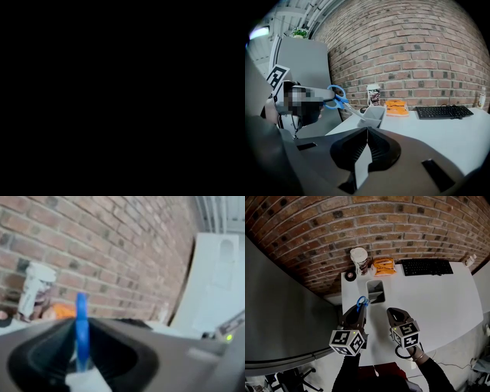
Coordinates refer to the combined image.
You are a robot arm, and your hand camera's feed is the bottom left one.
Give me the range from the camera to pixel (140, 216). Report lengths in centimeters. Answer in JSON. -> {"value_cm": 57.0}
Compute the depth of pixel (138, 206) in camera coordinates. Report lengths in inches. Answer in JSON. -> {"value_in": 21.2}
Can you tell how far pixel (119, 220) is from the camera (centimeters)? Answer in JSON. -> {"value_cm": 47.3}
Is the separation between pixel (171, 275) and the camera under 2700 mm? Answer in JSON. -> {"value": true}
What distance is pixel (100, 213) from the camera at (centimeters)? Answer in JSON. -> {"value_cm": 39.0}
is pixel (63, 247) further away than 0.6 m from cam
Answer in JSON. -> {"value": false}
